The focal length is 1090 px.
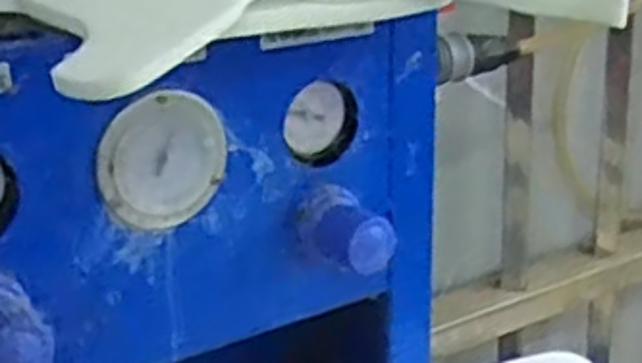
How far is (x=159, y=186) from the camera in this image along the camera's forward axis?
0.454 m

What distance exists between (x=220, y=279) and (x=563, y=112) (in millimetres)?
434

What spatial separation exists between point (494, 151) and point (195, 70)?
365mm

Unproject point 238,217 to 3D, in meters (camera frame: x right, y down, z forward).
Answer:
(-0.037, 0.016, 0.484)

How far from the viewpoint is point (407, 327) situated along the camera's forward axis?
0.567 m

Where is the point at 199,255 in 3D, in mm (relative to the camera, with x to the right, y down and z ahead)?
(-53, 32, 479)

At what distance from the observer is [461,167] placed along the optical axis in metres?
0.792

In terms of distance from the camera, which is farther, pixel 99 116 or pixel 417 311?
pixel 417 311

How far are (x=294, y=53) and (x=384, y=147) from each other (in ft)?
0.234

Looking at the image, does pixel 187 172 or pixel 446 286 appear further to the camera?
pixel 446 286

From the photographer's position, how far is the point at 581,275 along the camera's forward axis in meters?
0.835

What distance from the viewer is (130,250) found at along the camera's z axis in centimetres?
45.6

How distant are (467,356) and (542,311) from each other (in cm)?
6.8

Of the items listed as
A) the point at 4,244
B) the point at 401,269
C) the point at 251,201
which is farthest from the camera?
the point at 401,269

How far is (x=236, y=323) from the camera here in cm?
51.0

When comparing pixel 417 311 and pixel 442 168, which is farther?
pixel 442 168

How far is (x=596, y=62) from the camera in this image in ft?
2.665

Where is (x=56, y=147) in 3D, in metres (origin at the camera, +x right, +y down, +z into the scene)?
(-0.103, -0.013, 0.426)

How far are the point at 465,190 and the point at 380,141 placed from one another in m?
0.287

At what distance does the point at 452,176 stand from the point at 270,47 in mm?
351

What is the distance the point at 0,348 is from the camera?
0.392 metres

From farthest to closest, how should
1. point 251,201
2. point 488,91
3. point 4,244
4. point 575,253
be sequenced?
point 575,253 > point 488,91 > point 251,201 > point 4,244

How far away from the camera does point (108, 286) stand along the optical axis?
1.496 ft
